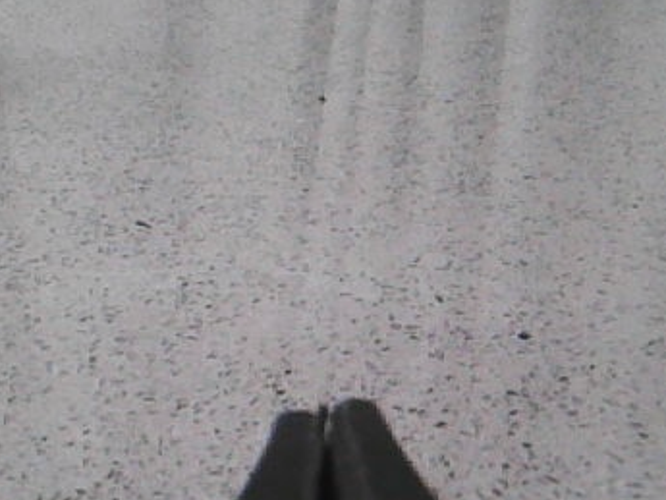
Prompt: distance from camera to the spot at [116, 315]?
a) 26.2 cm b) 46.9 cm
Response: a

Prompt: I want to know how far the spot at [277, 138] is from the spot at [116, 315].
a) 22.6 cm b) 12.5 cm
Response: b

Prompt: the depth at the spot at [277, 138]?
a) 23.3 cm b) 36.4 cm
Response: b

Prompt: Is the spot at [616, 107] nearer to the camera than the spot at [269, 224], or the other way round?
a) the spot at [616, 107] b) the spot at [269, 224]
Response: b

